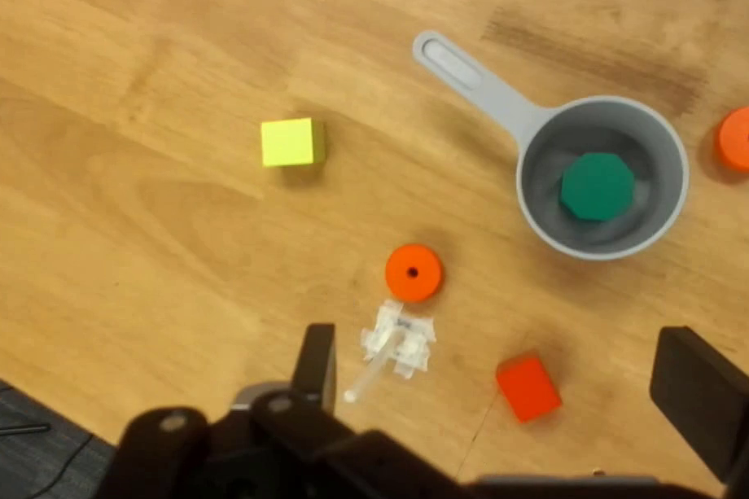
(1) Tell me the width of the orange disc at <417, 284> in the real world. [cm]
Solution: approximately 3.8 cm
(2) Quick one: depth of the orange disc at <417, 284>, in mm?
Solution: approximately 375 mm
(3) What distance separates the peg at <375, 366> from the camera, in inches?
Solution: approximately 13.5 in
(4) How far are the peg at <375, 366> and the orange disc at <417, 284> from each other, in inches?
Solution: approximately 2.5 in
